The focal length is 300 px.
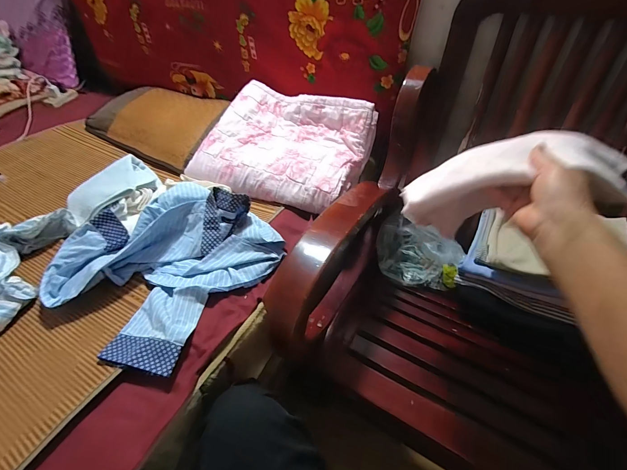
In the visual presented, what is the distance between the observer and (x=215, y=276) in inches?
23.14

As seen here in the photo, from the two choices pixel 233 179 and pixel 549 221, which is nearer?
pixel 549 221

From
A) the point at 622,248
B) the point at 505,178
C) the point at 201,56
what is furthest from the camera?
the point at 201,56

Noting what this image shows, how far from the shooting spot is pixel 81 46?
136.2 cm

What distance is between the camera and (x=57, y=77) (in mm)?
1327

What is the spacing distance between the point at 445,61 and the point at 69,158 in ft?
3.71

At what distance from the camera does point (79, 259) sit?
616 mm

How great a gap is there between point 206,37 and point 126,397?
1019mm

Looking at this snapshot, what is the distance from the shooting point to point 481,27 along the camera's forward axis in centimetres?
68.3

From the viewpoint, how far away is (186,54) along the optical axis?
1061 millimetres

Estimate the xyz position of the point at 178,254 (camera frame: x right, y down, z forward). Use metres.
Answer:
(-0.282, 0.040, 0.635)

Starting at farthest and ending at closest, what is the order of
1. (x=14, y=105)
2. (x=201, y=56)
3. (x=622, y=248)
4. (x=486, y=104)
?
(x=14, y=105) > (x=201, y=56) > (x=486, y=104) > (x=622, y=248)

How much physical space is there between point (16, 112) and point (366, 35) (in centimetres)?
140.0

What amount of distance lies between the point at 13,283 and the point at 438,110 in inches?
39.13

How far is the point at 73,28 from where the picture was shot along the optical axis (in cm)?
130.7

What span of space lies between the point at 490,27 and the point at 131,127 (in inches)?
41.37

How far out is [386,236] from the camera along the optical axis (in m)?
0.79

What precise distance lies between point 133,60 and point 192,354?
1177 mm

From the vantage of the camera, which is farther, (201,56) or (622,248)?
(201,56)

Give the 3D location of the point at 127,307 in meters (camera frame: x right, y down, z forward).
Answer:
(-0.352, 0.136, 0.574)

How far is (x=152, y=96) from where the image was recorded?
1.10 metres

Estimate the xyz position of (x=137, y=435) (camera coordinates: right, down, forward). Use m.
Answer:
(-0.244, 0.277, 0.421)

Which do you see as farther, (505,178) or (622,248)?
(505,178)
